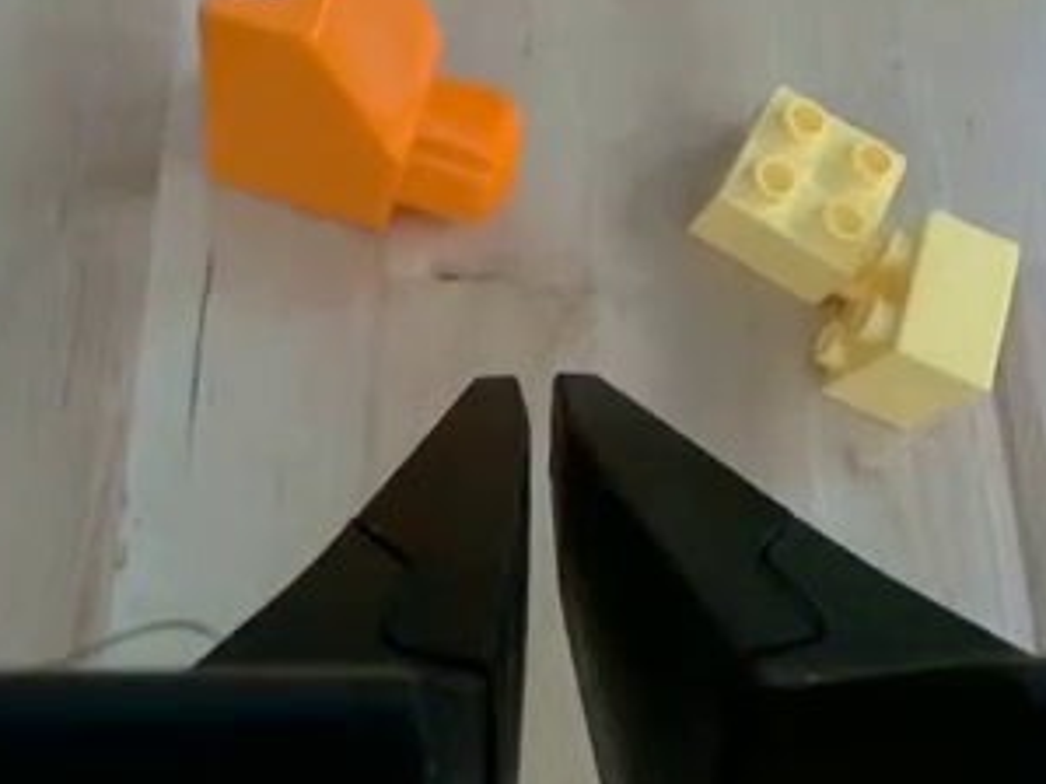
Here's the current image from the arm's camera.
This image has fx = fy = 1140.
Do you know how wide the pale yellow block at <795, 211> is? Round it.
1 inch
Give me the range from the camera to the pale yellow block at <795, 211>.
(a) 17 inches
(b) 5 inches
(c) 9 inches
c
